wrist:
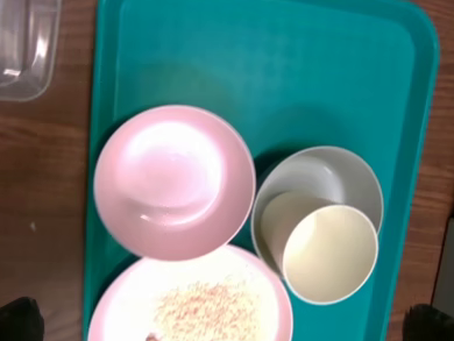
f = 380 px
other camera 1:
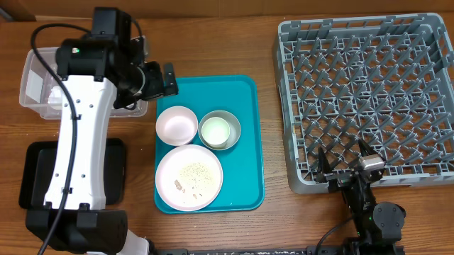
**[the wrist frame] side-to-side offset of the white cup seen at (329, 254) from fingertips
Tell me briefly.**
Maybe 84 mm right.

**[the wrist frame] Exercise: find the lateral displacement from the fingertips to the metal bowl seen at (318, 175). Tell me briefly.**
85 mm right, approximately.

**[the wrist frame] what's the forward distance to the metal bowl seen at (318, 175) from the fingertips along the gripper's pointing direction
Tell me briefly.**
About 241 mm along the axis.

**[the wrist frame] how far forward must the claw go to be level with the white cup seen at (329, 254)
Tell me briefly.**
Roughly 178 mm.

